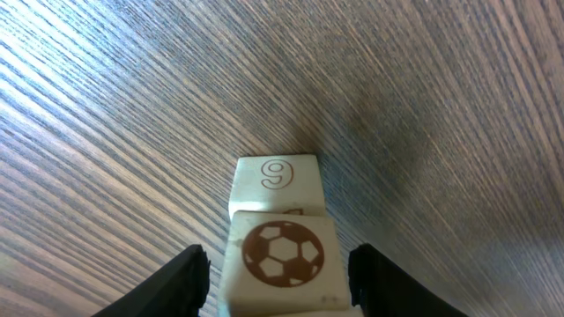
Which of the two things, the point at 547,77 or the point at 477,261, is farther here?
the point at 477,261

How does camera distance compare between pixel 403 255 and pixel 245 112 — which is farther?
pixel 403 255

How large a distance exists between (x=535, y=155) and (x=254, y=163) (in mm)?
114

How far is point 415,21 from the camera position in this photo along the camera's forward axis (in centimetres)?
8.8

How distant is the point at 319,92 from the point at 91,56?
76mm

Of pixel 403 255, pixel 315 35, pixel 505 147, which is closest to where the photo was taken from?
pixel 315 35

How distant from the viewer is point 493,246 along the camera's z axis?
0.477ft

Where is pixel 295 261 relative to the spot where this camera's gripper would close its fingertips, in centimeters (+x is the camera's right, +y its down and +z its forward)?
(0.4, -0.8, -2.4)

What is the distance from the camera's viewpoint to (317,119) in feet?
0.34

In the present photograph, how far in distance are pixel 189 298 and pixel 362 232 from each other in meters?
0.09

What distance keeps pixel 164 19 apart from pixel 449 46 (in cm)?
9.1

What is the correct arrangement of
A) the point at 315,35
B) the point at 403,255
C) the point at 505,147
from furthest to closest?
the point at 403,255 → the point at 505,147 → the point at 315,35

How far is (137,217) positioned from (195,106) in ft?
0.21

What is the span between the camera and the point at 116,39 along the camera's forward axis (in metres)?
0.09

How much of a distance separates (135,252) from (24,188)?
0.180ft

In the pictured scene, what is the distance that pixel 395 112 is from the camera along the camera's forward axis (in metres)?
0.10

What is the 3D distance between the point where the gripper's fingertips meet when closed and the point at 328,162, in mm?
43

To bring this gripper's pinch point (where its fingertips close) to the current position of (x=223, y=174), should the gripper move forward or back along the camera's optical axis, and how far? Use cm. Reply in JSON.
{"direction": "forward", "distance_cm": 2.3}

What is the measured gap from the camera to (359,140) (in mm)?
110

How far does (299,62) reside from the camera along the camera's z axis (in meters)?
0.09

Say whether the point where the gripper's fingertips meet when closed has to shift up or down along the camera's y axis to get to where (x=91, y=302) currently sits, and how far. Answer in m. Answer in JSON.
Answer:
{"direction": "down", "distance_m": 0.052}

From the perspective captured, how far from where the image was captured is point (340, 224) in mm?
135

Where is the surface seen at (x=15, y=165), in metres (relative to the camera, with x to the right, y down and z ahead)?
(-0.108, 0.003, 0.114)

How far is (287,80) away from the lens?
97 mm

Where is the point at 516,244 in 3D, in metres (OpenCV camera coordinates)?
(0.120, 0.044, 0.145)

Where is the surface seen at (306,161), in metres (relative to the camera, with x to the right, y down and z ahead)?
(0.009, 0.001, 0.108)
